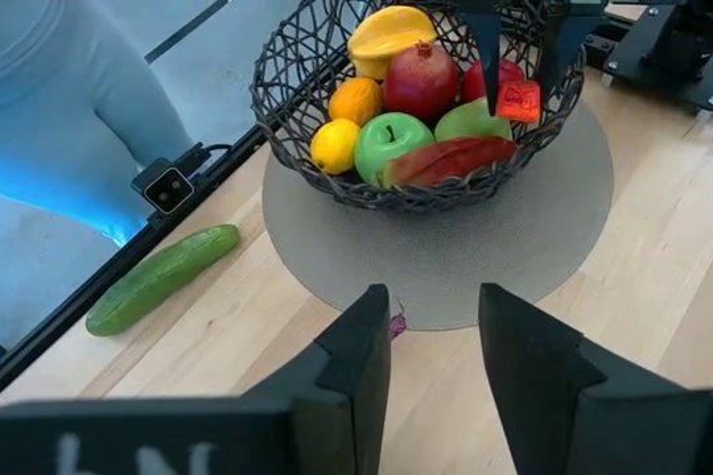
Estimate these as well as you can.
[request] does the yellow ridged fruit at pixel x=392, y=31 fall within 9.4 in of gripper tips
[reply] no
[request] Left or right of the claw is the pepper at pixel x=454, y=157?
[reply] right
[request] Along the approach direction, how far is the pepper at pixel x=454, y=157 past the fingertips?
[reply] roughly 26.1 cm
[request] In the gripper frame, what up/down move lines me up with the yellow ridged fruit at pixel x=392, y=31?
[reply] 10.5 cm up
